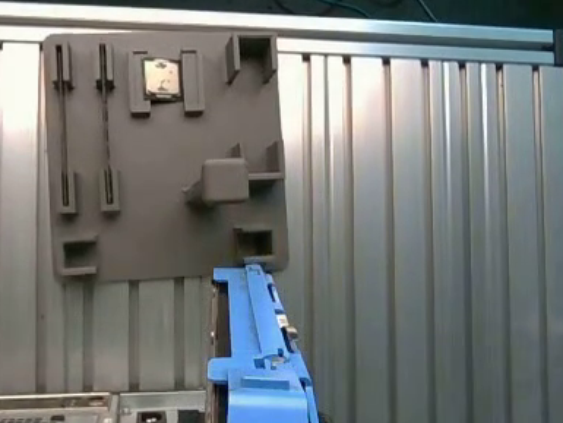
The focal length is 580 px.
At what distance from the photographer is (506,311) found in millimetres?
586

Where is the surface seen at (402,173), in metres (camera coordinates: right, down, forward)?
(0.115, -0.036, 0.568)

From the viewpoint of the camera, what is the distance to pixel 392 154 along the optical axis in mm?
567

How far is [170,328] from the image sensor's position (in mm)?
507

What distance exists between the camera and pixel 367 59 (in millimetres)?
567

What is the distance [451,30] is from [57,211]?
41.3cm

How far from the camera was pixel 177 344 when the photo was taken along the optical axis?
0.508 metres

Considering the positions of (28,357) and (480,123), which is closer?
(28,357)

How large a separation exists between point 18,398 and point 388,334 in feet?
1.095

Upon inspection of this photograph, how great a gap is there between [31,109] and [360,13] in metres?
1.156

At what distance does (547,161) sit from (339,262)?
241 mm

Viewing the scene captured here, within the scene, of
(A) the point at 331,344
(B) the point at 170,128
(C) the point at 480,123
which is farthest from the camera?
(C) the point at 480,123

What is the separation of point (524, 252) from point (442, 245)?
0.087 metres

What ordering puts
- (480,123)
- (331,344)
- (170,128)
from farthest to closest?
(480,123) > (331,344) > (170,128)

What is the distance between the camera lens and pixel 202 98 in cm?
50.8

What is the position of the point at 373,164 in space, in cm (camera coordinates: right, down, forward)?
(8.6, -4.4, 56.2)

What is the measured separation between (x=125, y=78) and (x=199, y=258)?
0.171m

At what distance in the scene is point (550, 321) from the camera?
59.6cm

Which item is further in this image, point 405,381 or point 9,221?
point 405,381

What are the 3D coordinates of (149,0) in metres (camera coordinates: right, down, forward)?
(-0.314, -0.502, 1.353)

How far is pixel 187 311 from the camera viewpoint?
51.2cm

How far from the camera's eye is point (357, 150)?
559mm

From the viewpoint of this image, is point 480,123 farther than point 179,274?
Yes
